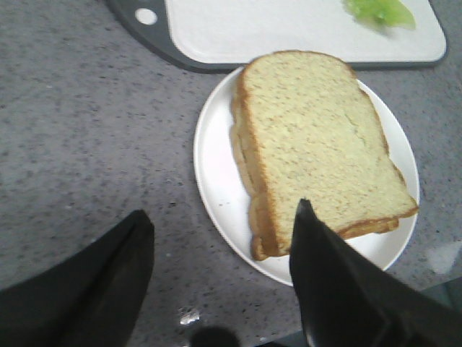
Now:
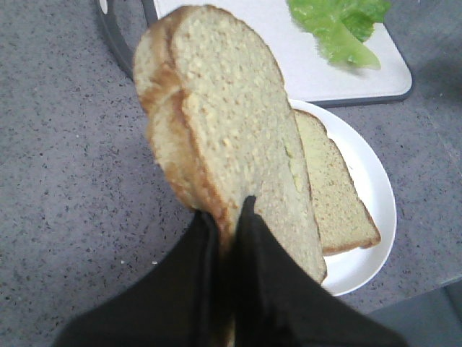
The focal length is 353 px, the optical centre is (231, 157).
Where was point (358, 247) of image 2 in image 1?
[373, 230]
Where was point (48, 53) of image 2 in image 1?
out of view
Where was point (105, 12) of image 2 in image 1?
out of view
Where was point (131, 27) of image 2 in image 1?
out of view
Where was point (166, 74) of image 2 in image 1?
moved
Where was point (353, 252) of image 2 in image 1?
[366, 235]
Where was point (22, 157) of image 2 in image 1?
out of view
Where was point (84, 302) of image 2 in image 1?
hidden
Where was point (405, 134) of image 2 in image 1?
[433, 105]
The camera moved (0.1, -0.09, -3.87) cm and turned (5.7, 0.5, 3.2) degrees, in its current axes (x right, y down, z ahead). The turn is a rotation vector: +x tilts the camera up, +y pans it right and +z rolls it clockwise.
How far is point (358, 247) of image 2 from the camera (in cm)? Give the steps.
In image 1: (373, 230)
Lens distortion: small
Without the rotation = (373, 230) rotated by (-5.7, -0.5, -3.2) degrees = (378, 259)
Shift in x = 378 − 358 = 20 px
Pixels from centre = 378 − 231 = 147 px
Depth = (focal length × move right − pixels from centre × move ahead) / shift = (353 × 0.1 − 147 × (-3.87)) / 20 = (35.3 − (-568.89)) / 20 = 604.19 / 20 = 30.2 cm
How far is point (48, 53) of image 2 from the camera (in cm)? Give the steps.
In image 1: out of view, so can't triangulate
Depth by eye ≈ 32.8 cm
